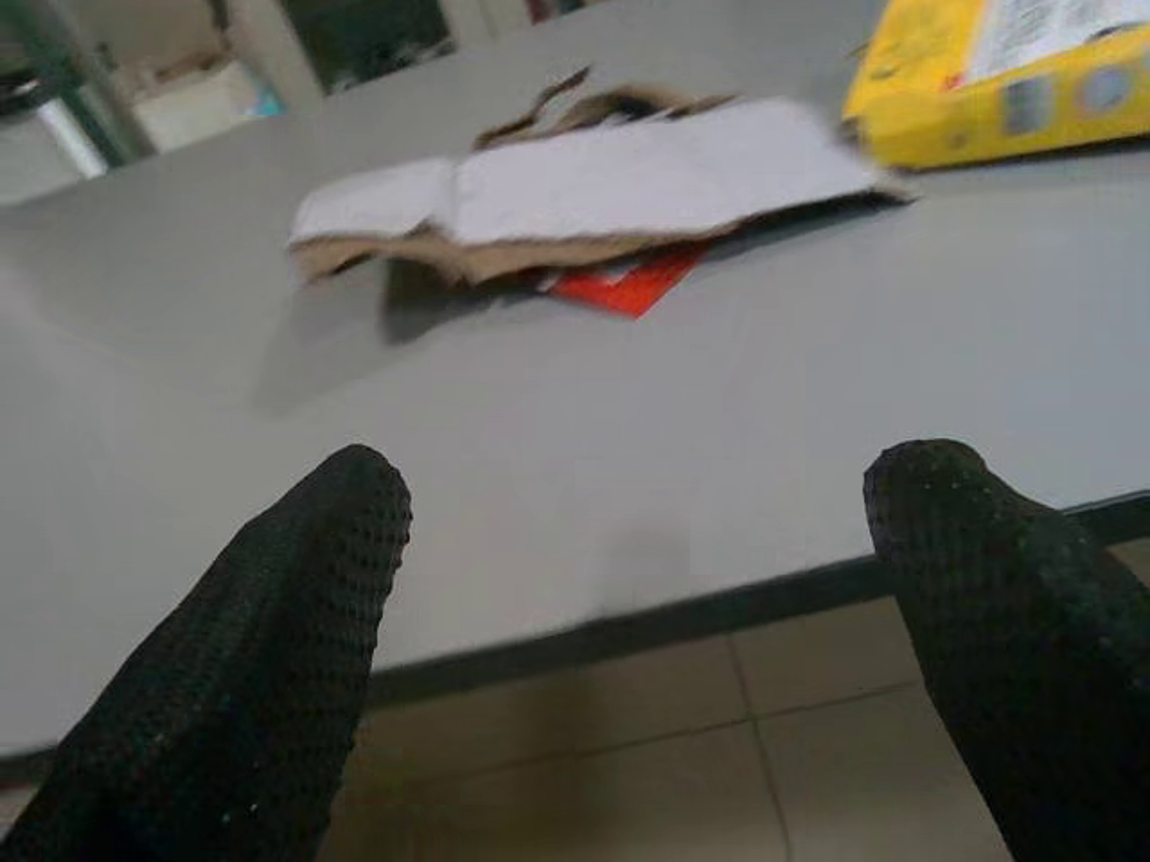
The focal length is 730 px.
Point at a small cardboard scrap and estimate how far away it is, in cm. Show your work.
Position in the image: (588, 196)
Edge pixels: (293, 255), (845, 144)
Size in pixels = √((845 − 293)² + (255 − 144)²) = 563 px
Real size ≈ 22.0 cm
Depth = focal length × real size / size in pixels = 730 × 22.0 / 563 = 28.5 cm
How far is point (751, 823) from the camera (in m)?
0.794
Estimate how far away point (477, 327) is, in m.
0.279
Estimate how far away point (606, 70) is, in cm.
49.2
